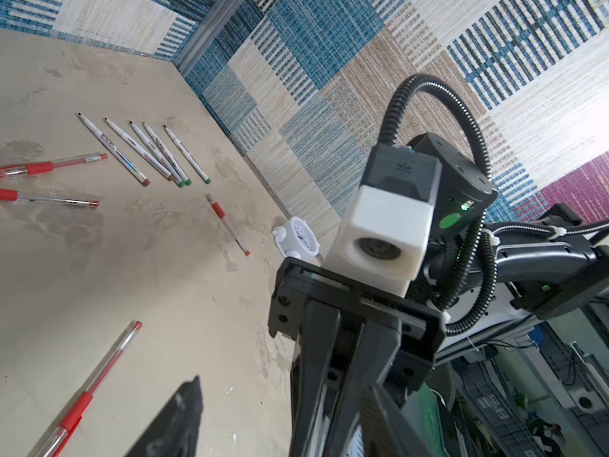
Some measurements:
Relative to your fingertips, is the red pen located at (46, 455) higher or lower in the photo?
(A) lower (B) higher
(A)
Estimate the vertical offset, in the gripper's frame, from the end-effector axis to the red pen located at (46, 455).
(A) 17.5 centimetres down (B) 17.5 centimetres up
(A)
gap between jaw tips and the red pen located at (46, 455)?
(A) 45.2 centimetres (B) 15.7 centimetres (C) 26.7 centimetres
(C)
